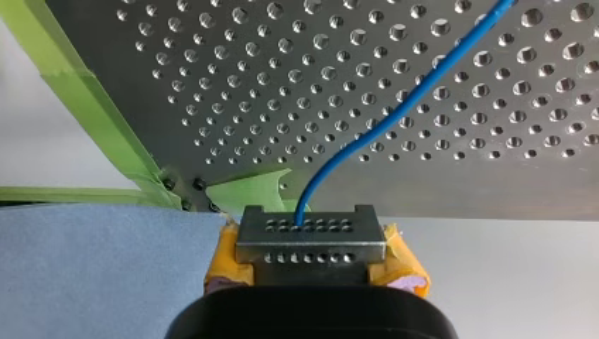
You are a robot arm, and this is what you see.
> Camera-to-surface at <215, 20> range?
23.5 cm
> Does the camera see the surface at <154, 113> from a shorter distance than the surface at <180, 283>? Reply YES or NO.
YES
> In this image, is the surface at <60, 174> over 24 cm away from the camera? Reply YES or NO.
YES
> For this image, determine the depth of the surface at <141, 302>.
53.7 cm
